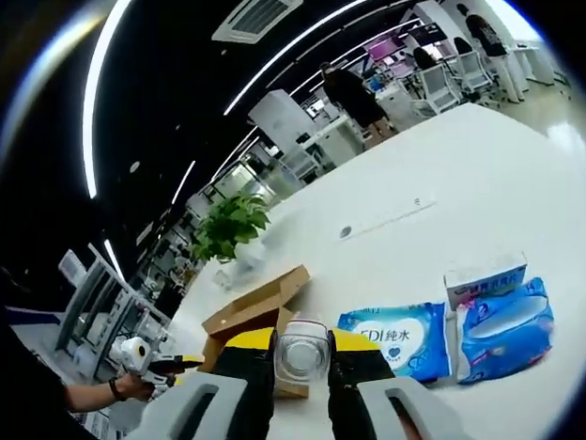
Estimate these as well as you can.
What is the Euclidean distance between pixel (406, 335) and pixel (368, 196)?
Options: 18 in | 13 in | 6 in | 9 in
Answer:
18 in
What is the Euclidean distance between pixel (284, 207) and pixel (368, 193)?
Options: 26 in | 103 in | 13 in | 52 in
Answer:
26 in
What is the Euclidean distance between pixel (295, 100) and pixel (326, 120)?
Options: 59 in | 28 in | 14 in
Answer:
59 in
